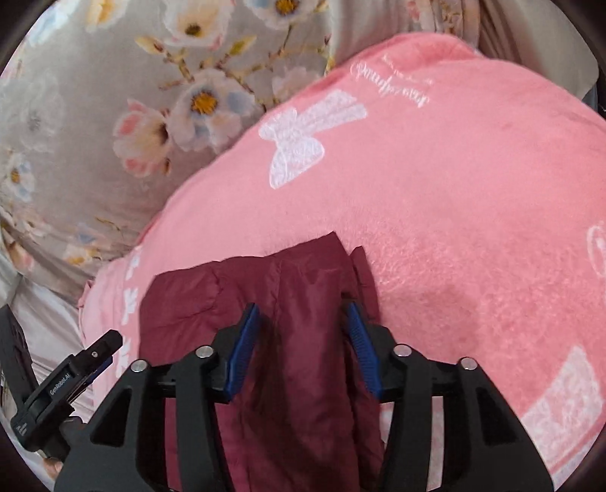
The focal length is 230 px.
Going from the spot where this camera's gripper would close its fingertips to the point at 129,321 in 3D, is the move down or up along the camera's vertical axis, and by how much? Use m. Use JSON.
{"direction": "down", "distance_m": 0.162}

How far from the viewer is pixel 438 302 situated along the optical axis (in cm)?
15.5

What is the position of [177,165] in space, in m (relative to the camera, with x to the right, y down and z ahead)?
(-0.332, -0.211, 0.530)

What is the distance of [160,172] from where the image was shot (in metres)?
0.516

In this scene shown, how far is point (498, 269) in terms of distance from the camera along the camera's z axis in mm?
136

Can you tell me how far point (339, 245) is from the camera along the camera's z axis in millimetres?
213

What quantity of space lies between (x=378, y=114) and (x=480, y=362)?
36.6 centimetres

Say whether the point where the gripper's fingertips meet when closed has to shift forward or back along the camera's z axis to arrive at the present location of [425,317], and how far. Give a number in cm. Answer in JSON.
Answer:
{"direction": "forward", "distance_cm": 2.6}

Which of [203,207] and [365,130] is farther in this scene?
[203,207]

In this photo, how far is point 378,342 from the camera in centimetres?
8.2

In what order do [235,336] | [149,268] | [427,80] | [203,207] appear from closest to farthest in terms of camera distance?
1. [235,336]
2. [427,80]
3. [203,207]
4. [149,268]

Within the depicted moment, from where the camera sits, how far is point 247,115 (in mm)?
513

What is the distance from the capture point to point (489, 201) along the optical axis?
0.540 ft

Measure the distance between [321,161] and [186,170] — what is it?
1.379 ft

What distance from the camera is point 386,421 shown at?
0.125 metres

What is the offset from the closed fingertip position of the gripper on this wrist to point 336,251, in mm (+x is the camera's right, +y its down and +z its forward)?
(29, -31, 76)

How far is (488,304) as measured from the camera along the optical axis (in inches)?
5.08

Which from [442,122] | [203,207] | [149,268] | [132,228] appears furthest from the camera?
[132,228]

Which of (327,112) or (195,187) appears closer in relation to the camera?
(327,112)

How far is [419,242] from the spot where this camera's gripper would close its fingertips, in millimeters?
127

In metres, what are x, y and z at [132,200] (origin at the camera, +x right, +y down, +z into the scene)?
(-0.487, -0.128, 0.531)

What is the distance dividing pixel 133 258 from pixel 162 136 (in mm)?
400

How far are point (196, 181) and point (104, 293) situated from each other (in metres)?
0.502

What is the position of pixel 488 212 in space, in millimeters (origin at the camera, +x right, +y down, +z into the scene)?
(169, -30, 162)

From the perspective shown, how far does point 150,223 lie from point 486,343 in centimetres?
81.3

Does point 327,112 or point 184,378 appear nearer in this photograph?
point 184,378

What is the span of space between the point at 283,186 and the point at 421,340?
286 millimetres
